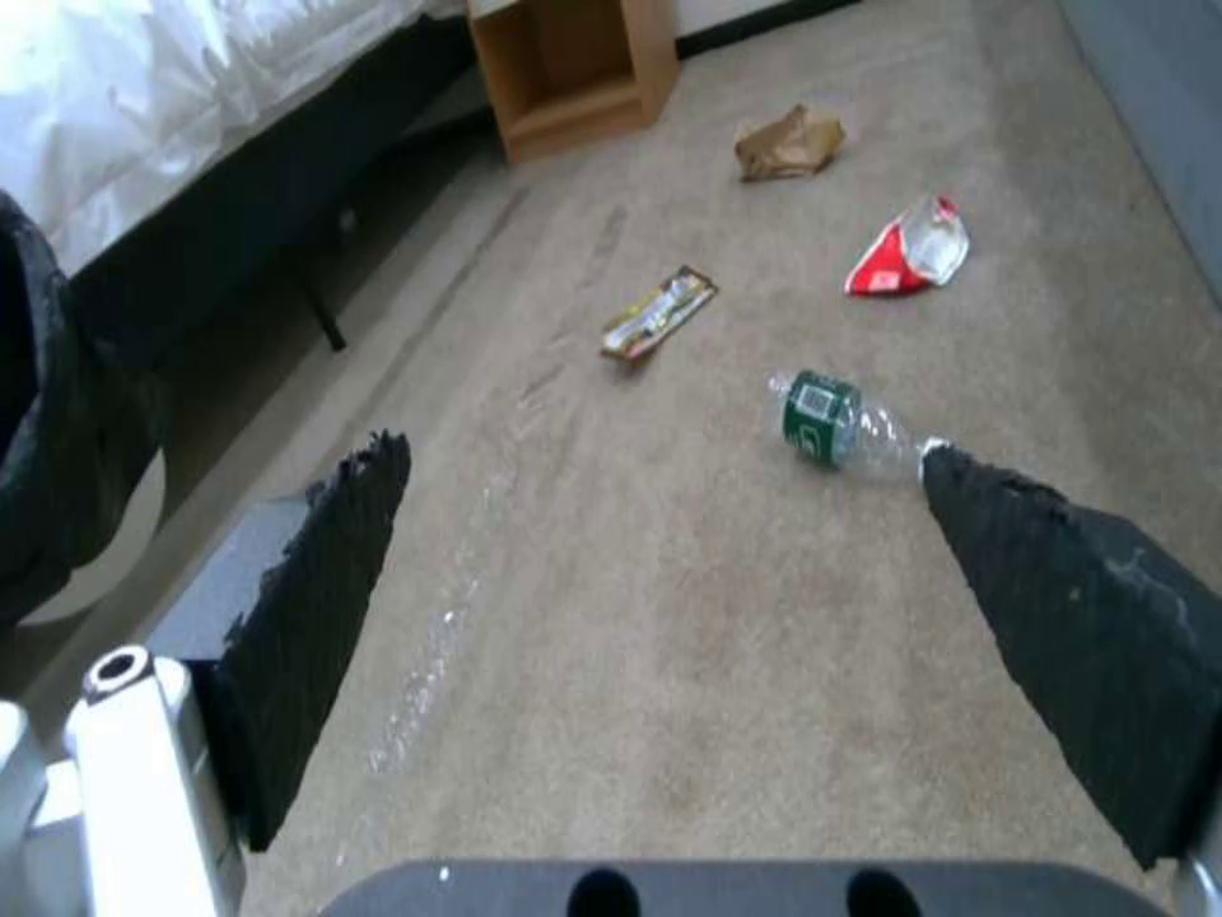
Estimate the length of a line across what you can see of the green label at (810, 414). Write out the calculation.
True span ~ 5.0 cm
Edges: (785, 406), (837, 424)
Span in pixels = sqrt((837 - 785)**2 + (424 - 406)**2) = 55 px
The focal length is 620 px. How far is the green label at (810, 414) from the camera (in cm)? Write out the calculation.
Distance from the camera = focal length * true span / span in pixels = 620 * 5.0 / 55 = 56.4 cm
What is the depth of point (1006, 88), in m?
1.000
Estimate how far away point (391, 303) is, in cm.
129.2
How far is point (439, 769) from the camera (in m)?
0.542
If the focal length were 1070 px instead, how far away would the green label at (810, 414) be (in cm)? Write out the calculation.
Distance from the camera = focal length * true span / span in pixels = 1070 * 5.0 / 55 = 97.3 cm
